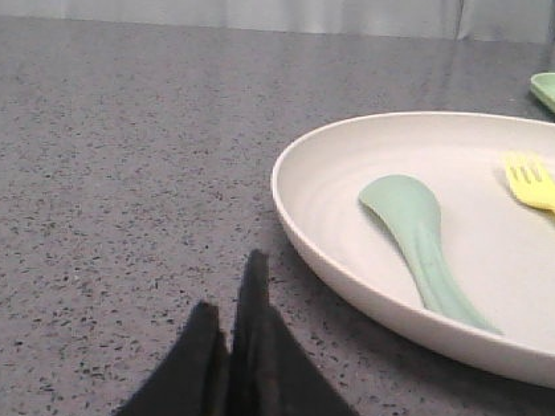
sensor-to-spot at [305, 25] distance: 28.9 inches.
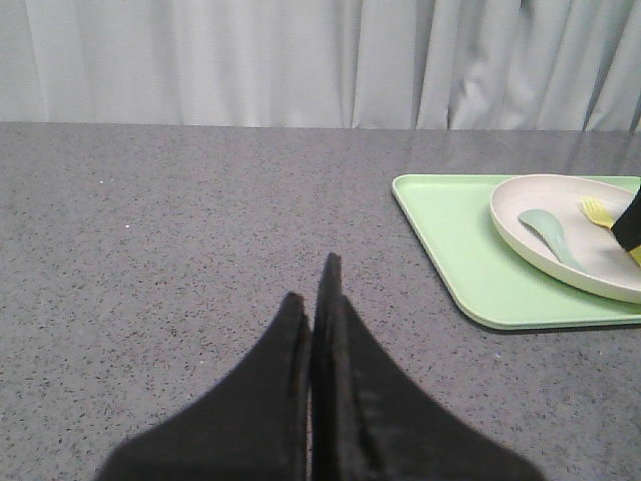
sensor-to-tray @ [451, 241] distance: 20.2 inches.
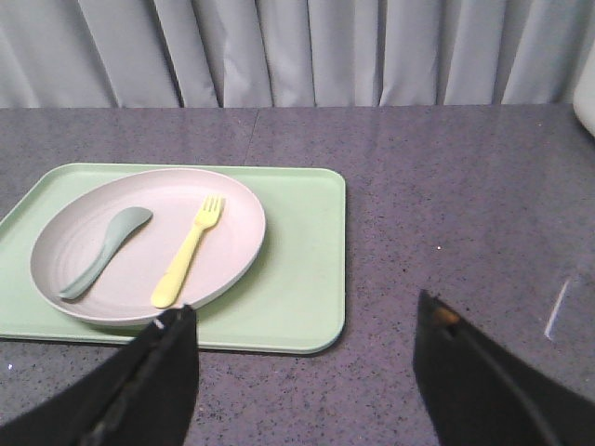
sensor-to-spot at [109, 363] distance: 3.4 inches.
